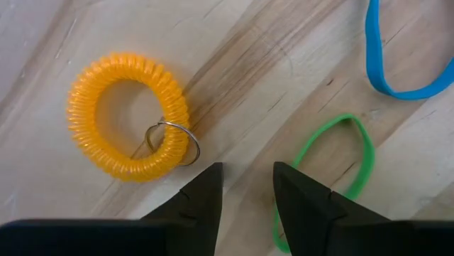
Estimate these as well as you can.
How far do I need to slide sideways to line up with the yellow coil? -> Left by 5.3 cm
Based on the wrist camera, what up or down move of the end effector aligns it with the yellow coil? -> Up by 4.8 cm
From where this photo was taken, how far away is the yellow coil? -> Approximately 8.9 cm
